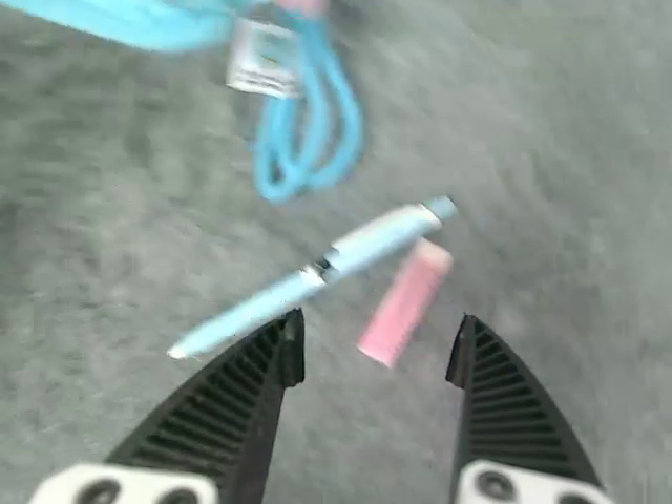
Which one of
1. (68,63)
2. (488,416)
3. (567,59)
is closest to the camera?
(488,416)

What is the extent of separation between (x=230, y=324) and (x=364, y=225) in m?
0.078

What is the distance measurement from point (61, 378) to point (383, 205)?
16.7cm

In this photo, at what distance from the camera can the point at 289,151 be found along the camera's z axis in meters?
0.220

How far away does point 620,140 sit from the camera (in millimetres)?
235

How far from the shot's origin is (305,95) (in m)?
0.220

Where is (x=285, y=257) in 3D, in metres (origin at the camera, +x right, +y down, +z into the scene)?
(-0.029, 0.003, 0.222)

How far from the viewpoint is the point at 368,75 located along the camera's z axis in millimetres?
223

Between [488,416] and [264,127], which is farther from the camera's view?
[264,127]

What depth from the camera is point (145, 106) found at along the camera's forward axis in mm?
214

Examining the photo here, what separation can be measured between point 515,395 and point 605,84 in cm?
19.9

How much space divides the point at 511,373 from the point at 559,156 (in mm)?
162

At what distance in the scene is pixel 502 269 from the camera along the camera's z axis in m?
0.231

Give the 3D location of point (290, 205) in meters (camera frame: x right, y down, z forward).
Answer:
(-0.027, -0.022, 0.221)

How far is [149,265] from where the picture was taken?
0.216 meters

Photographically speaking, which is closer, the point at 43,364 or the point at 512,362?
the point at 512,362

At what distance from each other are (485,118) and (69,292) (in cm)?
20.9

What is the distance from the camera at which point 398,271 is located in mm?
227

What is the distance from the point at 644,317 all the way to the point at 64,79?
0.297m

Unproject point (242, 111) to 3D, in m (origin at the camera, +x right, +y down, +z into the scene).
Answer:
(-0.048, -0.065, 0.218)

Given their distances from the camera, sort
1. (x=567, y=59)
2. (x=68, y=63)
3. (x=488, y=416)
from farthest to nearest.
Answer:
(x=567, y=59), (x=68, y=63), (x=488, y=416)

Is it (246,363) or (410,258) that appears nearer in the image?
(246,363)

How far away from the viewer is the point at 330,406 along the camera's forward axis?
22.6cm
